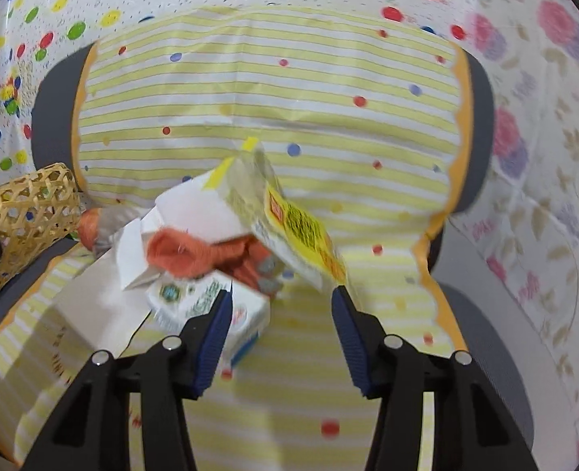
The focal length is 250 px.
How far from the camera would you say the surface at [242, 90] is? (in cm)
about 24 centimetres

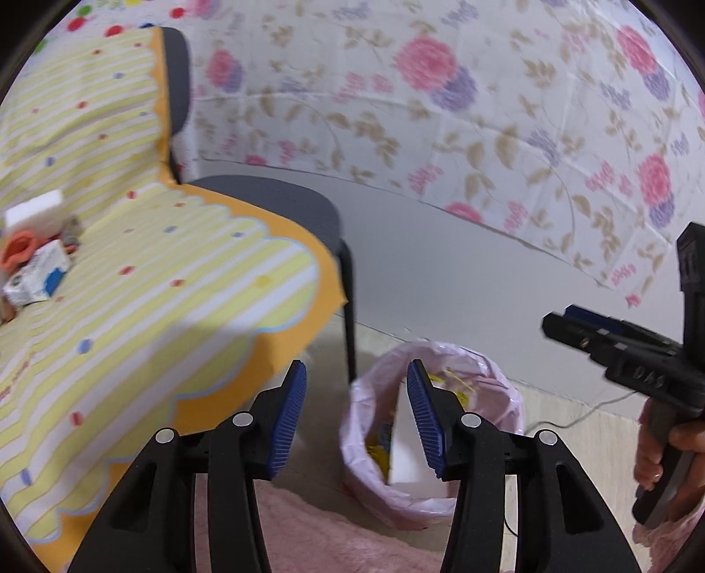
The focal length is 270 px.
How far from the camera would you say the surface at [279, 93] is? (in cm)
about 44 centimetres

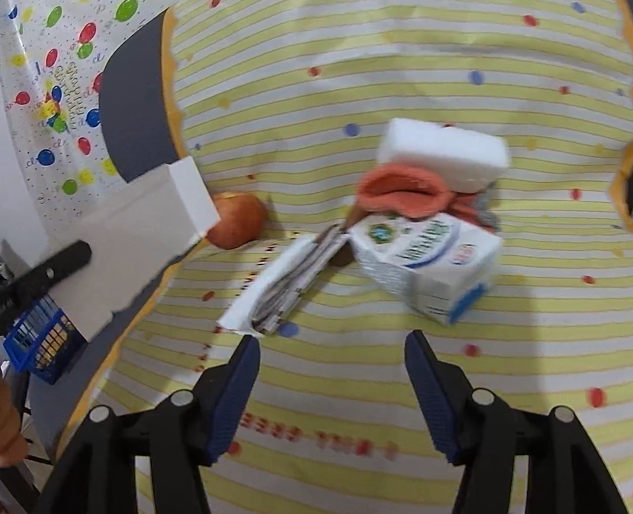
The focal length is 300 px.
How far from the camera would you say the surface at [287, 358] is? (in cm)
about 19 centimetres

